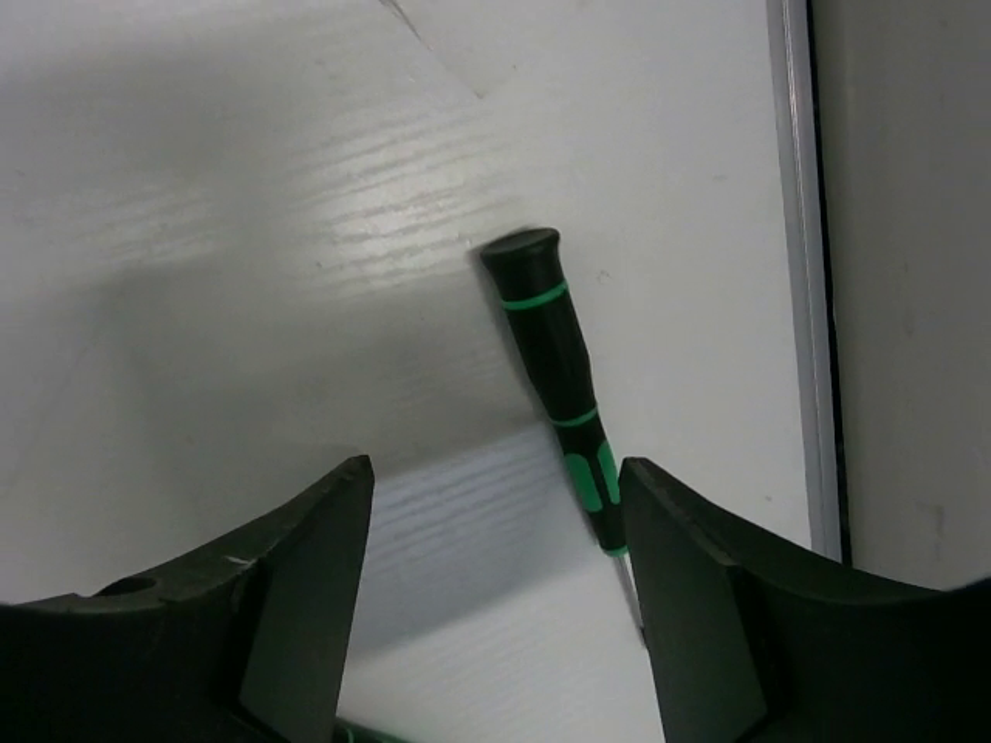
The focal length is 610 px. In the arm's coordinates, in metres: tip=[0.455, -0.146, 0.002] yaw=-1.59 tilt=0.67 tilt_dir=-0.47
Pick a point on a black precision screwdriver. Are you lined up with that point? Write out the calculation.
Black precision screwdriver: at (521, 262)
Going straight down, the gripper lands at: (475, 448)
Gap right in the picture ≈ 0.008 m
Gap up in the picture ≈ 0.050 m
Picture right, in the arm's axes = (cos(yaw), sin(yaw)) = (cos(-1.59), sin(-1.59)) = (-0.019, -1.000)
Picture up, in the arm's axes = (-sin(yaw), cos(yaw)) = (1.000, -0.019)
Move = gap right · picture right + gap up · picture up = 0.008 · (-0.019, -1.000) + 0.050 · (1.000, -0.019) = (0.050, -0.009) m
Target = tip + move = (0.455, -0.146) + (0.050, -0.009) = (0.505, -0.155) m
Distance to move = √(0.050² + (-0.009)²) = 0.051 m
Lined up (within 0.02 m)? 0.051 ≥ 0.02, so no
